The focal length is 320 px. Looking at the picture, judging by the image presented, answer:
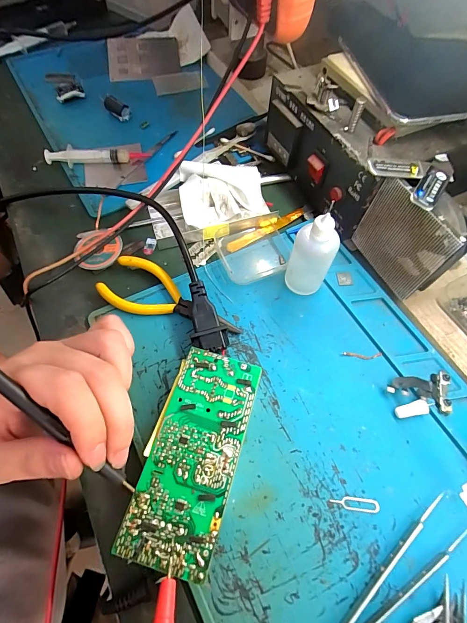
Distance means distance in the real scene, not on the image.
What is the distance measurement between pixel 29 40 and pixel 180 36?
21.2 centimetres

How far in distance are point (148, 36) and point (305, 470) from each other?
599 mm

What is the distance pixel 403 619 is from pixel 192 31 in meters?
0.644

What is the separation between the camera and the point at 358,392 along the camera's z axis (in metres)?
0.260

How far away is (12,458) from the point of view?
0.554 ft

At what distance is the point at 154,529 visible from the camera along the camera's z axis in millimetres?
192

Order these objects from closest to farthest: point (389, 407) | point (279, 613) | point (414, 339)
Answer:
point (279, 613) → point (389, 407) → point (414, 339)

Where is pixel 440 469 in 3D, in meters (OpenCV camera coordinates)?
(0.150, 0.114, 0.234)

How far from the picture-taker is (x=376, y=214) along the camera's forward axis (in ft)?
0.924

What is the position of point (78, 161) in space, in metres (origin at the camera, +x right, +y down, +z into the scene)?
(-0.175, -0.169, 0.366)

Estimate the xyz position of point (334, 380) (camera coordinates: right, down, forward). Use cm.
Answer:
(8.2, 5.6, 26.4)

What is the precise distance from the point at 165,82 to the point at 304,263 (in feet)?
1.174

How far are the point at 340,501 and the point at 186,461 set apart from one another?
109 mm

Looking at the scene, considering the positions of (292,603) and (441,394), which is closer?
(292,603)

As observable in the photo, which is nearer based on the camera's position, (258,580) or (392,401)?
(258,580)

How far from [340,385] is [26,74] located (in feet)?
1.846

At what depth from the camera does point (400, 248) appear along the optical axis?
0.275 m

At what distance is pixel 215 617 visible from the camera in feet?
0.630

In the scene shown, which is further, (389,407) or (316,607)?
(389,407)

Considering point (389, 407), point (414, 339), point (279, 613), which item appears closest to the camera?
point (279, 613)

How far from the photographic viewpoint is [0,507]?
0.277 m

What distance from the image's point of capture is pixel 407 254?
271mm

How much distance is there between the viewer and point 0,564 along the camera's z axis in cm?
25.9
